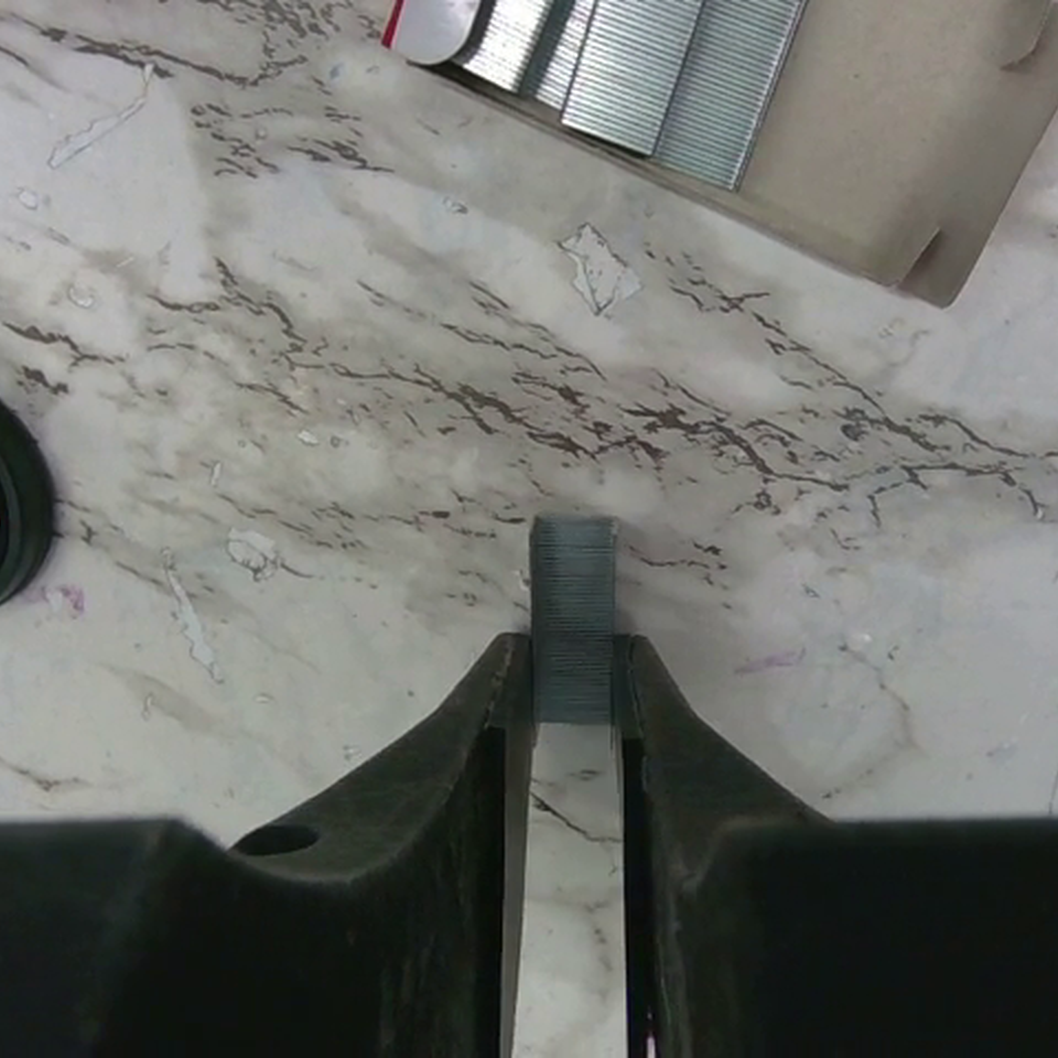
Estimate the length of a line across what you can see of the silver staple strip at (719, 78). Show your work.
Physical span ≈ 1.2 cm
Edge pixels: (684, 67), (770, 96)
Span in the image = √((770 − 684)² + (96 − 67)²) = 91 px
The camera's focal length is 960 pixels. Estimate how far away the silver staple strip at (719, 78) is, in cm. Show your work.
Depth = focal length × physical span ÷ span in the image = 960 × 1.2 ÷ 91 = 12.7 cm
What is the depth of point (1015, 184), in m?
0.124
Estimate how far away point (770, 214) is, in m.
0.127
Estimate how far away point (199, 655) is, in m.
0.156
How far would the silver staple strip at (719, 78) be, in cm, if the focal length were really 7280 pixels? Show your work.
Depth = focal length × physical span ÷ span in the image = 7280 × 1.2 ÷ 91 = 96.0 cm
